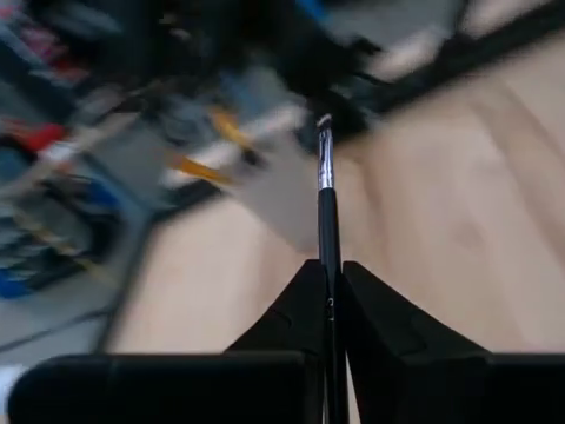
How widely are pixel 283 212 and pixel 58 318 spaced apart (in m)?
2.81

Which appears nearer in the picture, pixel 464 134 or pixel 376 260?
pixel 376 260

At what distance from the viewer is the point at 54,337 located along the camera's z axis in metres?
2.49

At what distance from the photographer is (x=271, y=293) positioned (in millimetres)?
411

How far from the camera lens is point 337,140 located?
1.772 feet

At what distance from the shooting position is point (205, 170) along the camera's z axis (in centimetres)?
34.7

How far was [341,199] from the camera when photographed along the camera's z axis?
17.73 inches

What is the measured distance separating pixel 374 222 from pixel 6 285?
367.8cm

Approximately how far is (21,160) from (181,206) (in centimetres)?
208.8

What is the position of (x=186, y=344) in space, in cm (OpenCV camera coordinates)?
(-10.9, 15.0, 43.5)

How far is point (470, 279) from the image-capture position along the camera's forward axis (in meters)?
0.29

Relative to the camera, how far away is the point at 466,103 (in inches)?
17.31

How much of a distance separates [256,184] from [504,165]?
23.4cm

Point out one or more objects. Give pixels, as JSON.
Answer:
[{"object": "paintbrush", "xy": [326, 212]}]

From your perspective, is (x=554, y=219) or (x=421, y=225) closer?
(x=554, y=219)

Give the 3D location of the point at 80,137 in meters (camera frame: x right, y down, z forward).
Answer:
(-1.107, -0.410, 2.133)

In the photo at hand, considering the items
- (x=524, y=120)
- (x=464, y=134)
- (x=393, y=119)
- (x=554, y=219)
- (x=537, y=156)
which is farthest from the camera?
(x=393, y=119)

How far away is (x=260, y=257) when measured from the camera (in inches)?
18.27
